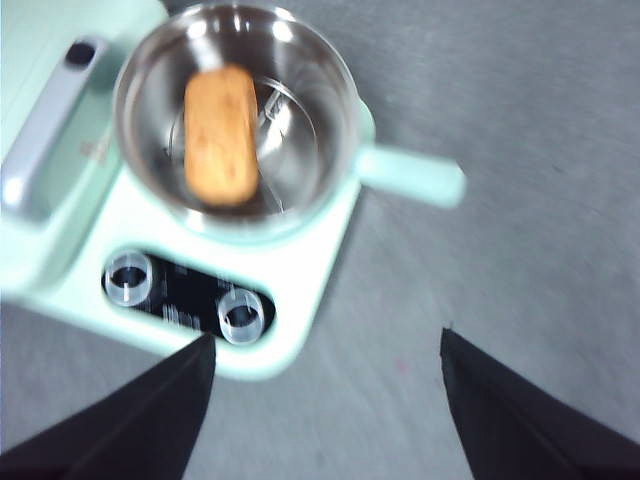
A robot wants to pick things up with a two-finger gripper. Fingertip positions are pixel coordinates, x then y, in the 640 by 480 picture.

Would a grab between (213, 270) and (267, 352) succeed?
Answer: No

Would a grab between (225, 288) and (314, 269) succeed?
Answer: No

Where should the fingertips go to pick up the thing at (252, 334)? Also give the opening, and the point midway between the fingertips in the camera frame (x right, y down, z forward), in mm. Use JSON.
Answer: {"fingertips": [[204, 323], [274, 298]], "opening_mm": 56, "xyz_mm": [-67, 56, 346]}

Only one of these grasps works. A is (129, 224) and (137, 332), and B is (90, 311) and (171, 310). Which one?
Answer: A

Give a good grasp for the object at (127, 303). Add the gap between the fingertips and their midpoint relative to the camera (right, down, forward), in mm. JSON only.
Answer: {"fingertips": [[90, 280], [175, 275]], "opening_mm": 60, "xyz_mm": [-146, 29, 339]}

